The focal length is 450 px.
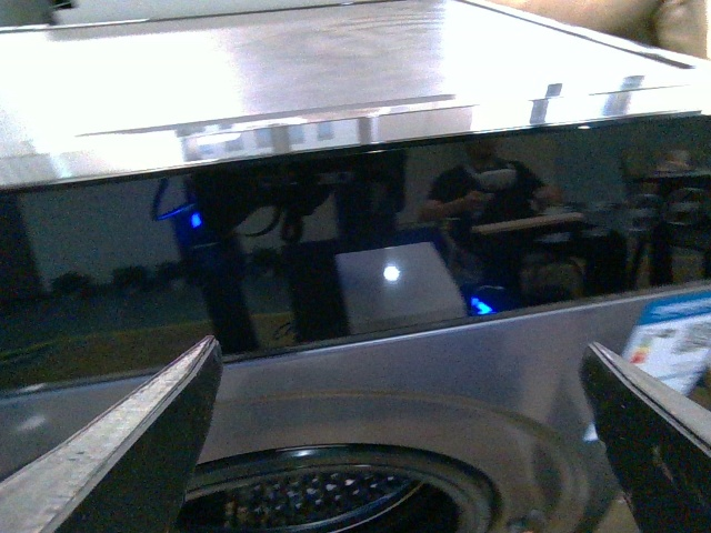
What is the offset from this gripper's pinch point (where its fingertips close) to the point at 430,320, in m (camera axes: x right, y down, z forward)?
(0.027, 0.005, 0.117)

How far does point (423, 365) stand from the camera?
23.2 cm

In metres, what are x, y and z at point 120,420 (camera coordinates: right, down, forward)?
(-0.038, 0.024, 0.071)

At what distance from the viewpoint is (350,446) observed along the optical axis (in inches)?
10.58

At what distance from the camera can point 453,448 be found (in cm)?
29.0

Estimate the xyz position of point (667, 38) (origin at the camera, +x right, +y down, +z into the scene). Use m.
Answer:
(0.372, -0.279, 0.524)

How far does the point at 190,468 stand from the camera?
0.088m

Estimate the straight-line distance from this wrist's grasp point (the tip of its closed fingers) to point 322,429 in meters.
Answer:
0.170

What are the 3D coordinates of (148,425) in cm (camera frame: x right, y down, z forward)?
(-3.3, 2.5, 7.1)

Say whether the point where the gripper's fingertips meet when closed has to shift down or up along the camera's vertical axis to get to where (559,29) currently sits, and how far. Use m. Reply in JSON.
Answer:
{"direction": "up", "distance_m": 0.213}

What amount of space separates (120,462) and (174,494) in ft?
0.073

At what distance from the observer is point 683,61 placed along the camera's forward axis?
0.252m

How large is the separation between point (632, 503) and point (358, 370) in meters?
0.153

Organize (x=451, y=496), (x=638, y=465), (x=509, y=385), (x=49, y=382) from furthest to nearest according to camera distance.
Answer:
1. (x=451, y=496)
2. (x=509, y=385)
3. (x=49, y=382)
4. (x=638, y=465)

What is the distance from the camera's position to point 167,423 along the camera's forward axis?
0.077 meters

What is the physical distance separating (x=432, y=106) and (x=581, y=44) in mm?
177

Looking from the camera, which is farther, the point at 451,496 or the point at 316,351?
the point at 451,496

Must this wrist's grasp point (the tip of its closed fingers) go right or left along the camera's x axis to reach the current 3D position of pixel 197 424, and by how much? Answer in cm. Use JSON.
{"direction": "left", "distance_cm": 4.2}

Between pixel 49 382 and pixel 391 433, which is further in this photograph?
pixel 391 433

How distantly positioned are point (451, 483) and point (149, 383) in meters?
0.296

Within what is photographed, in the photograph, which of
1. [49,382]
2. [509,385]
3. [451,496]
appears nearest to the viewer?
[49,382]

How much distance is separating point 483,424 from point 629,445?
0.678ft

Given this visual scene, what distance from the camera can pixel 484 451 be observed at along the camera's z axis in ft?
0.983

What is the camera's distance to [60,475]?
6.0 centimetres

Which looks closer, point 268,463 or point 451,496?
point 268,463

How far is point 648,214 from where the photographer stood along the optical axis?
0.676ft
